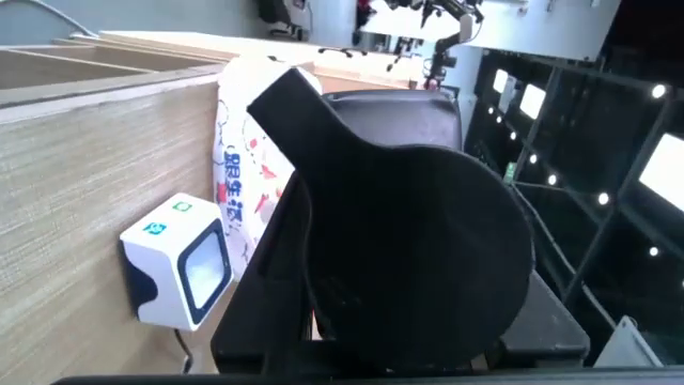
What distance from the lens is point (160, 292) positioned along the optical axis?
0.337 meters

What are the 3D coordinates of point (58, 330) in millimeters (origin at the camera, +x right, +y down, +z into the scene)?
(-219, 109, 269)

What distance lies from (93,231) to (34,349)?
0.298 ft

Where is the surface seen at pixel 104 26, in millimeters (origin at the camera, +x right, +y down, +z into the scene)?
(-746, -521, 1094)

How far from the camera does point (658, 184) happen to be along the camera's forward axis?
3.154 m

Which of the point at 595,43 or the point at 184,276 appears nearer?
the point at 184,276

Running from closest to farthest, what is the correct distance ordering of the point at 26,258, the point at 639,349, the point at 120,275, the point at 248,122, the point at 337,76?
the point at 26,258
the point at 120,275
the point at 248,122
the point at 337,76
the point at 639,349

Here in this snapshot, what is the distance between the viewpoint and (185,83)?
37.7 centimetres

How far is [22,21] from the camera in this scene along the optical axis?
33.17 inches

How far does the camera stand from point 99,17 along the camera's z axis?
1.075 metres

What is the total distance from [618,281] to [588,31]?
306.3cm

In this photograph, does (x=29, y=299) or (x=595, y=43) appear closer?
(x=29, y=299)

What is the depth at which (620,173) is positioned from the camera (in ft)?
12.796

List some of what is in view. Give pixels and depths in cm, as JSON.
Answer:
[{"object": "scanner", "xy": [176, 272], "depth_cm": 32.4}, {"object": "pouch", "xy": [244, 155], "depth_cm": 43.7}]

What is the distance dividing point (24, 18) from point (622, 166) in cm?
499.5

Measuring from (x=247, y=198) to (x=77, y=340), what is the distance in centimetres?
22.0

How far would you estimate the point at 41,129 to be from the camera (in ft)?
0.743

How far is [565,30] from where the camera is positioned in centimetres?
438.1
